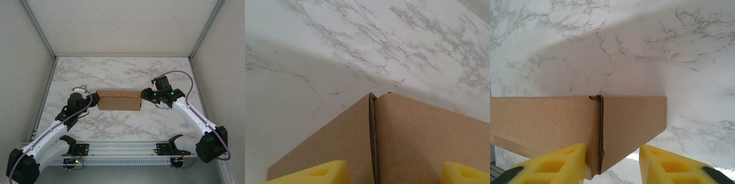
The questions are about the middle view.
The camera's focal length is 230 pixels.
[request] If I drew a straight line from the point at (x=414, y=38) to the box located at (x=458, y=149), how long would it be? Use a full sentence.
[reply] Taking depth into account, the point at (x=414, y=38) and the box located at (x=458, y=149) are 13.3 in apart.
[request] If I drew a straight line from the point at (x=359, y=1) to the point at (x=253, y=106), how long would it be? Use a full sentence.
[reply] Taking depth into account, the point at (x=359, y=1) and the point at (x=253, y=106) are 9.2 in apart.
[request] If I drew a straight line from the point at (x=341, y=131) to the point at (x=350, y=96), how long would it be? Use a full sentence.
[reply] Taking depth into account, the point at (x=341, y=131) and the point at (x=350, y=96) are 6.7 in apart.
